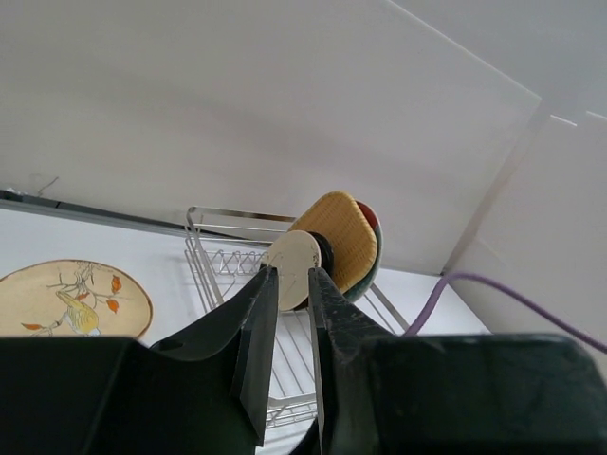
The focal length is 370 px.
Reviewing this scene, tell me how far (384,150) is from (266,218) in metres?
0.319

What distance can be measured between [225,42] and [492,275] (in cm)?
87.2

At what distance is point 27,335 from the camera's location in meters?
0.456

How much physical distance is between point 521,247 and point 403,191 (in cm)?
33.5

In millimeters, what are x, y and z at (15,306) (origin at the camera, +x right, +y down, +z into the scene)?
(-378, 96, 477)

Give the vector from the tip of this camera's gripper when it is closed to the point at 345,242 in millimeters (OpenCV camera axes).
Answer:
(76, 1, 516)

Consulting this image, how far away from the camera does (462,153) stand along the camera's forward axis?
93.2 cm

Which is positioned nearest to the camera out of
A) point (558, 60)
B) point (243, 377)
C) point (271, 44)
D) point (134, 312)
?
point (243, 377)

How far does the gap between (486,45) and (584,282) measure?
0.559 meters

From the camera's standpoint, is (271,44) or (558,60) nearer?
(271,44)

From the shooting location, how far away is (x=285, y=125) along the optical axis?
75.4 centimetres

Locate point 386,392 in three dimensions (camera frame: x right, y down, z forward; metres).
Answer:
(0.007, 0.014, 0.031)

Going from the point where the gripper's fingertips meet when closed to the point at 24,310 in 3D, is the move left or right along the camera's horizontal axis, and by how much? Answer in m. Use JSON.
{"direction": "left", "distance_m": 0.363}

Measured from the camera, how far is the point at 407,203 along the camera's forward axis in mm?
965

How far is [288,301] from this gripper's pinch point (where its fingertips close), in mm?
501

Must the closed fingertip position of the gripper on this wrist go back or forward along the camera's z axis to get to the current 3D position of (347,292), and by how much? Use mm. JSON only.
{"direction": "forward", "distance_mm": 492}

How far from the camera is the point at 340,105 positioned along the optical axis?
30.23 inches

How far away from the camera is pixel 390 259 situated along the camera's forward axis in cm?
105.6

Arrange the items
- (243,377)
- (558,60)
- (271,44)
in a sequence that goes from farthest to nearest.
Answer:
(558,60), (271,44), (243,377)

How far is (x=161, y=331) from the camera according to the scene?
1.806 feet

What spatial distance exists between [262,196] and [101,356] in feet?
2.633

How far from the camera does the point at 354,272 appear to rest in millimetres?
633

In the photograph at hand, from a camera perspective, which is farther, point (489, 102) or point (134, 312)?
point (489, 102)

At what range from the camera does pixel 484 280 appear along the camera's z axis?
1.012 meters

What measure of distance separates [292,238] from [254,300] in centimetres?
57.9

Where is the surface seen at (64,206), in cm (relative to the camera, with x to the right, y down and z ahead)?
(-46.3, -5.1, 70.2)

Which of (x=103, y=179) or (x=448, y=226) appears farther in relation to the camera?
(x=448, y=226)
